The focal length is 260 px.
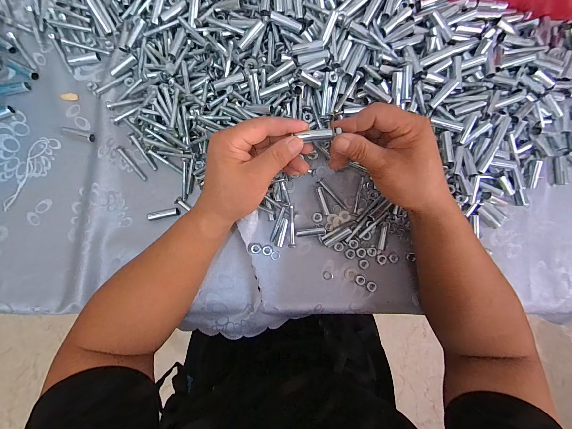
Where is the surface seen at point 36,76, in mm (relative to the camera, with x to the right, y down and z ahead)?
(-336, -185, 353)

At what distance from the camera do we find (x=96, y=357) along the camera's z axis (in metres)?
0.263

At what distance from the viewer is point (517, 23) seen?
0.351m

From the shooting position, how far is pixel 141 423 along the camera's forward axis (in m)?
0.258

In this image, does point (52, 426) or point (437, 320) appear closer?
point (52, 426)

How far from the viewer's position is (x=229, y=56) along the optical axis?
0.322m

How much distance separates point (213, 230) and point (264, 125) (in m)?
0.118

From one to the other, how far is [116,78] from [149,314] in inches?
12.19

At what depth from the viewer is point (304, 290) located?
14.08 inches

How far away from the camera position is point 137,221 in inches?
13.90

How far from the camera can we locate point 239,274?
354mm

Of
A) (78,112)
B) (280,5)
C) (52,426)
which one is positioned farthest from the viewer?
(78,112)

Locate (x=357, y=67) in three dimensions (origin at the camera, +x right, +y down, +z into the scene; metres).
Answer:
(0.090, -0.184, 0.330)

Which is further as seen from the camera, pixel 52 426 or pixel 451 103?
pixel 451 103

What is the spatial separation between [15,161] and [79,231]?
13.0 cm

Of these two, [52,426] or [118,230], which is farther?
[118,230]

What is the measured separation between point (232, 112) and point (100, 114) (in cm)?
18.5

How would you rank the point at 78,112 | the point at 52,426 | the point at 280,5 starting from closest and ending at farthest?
the point at 52,426, the point at 280,5, the point at 78,112

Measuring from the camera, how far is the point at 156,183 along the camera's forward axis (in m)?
0.354

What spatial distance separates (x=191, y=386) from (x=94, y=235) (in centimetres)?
36.7

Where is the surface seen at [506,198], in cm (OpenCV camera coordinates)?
(30.7, -2.2, 36.5)

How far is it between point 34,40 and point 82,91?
0.097 metres

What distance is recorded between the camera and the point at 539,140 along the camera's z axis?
353mm
